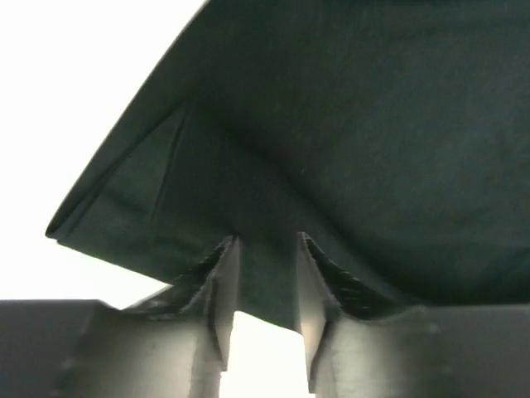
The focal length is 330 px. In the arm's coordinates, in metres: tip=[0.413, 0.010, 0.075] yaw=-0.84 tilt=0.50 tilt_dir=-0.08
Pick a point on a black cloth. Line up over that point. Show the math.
Black cloth: pixel (359, 124)
Where the gripper would land: (229, 182)
Error right in the image ≈ 0.089 m
Error up in the image ≈ 0.026 m
Image right, in the arm's axes = (cos(yaw), sin(yaw)) = (cos(-0.84), sin(-0.84)) = (0.667, -0.745)
Image up, in the arm's axes = (-sin(yaw), cos(yaw)) = (0.745, 0.667)
Move = error right * image right + error up * image up = 0.089 * (0.667, -0.745) + 0.026 * (0.745, 0.667) = (0.079, -0.049) m
New position = tip + move = (0.413, 0.010) + (0.079, -0.049) = (0.492, -0.039) m
Length of the move = sqrt(0.079^2 + (-0.049)^2) = 0.093 m
Lined up before moving (within 0.02 m)? 0.093 >= 0.02, so no
